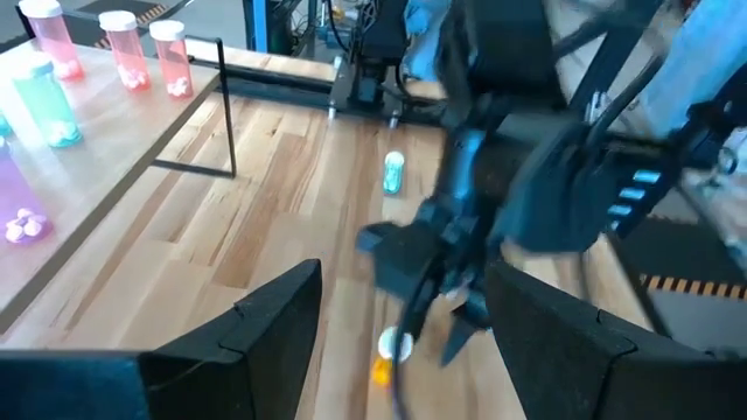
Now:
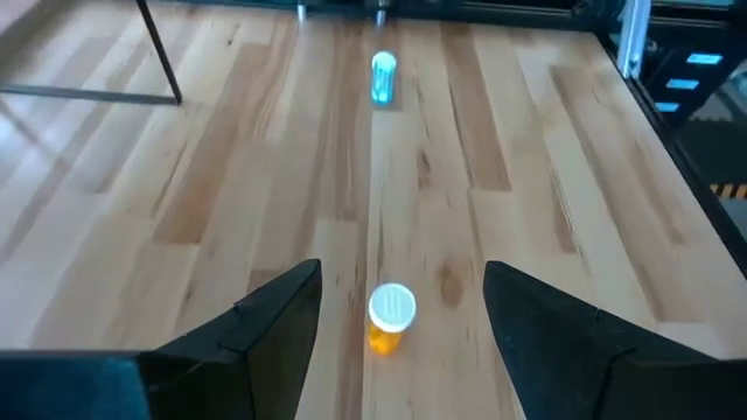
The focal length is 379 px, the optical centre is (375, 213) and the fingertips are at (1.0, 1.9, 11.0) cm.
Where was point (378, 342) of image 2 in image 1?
[382, 378]
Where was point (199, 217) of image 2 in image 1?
[246, 268]
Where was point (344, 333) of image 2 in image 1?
[353, 374]
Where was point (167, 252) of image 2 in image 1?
[221, 293]
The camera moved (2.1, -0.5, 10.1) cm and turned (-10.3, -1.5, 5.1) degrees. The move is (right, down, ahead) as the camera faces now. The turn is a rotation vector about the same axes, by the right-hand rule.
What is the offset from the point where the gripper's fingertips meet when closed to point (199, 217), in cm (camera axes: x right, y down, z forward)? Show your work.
In image 1: (246, 268)
Lens distortion: small
With the camera's turn undone = (246, 268) rotated by (10.3, 1.5, -5.1) degrees = (261, 210)
Parallax in x = 261 - 199 = 62 px
Pixels from centre = 261 - 375 = -114 px
Depth = (focal length * move right - pixels from centre * move ahead) / parallax = (379 * 2.1 - (-114) * 10.1) / 62 = (795.9 - (-1151.4)) / 62 = 1947.3 / 62 = 31.4 cm
Right of the camera ~ -14.8 cm
Down from the camera ~ 0.4 cm
From the fingertips = (right, down, depth) - fingertips = (-14.8, 0.4, 31.4) - (1.0, 1.9, 11.0) = (-15.8, -1.5, 20.4) cm
Would closing now pinch that exact spot? no
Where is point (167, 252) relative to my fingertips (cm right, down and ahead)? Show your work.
In image 1: (221, 293)
Lens distortion: small
With the camera's turn undone = (221, 293) rotated by (10.3, 1.5, -5.1) degrees = (240, 236)
Parallax in x = 240 - 167 = 73 px
Pixels from centre = 240 - 375 = -135 px
Depth = (focal length * move right - pixels from centre * move ahead) / parallax = (379 * 2.1 - (-135) * 10.1) / 73 = (795.9 - (-1363.5)) / 73 = 2159.4 / 73 = 29.6 cm
Right of the camera ~ -16.4 cm
Down from the camera ~ 3.1 cm
From the fingertips = (right, down, depth) - fingertips = (-16.4, 3.1, 29.6) - (1.0, 1.9, 11.0) = (-17.4, 1.2, 18.6) cm
Would closing now pinch that exact spot? no
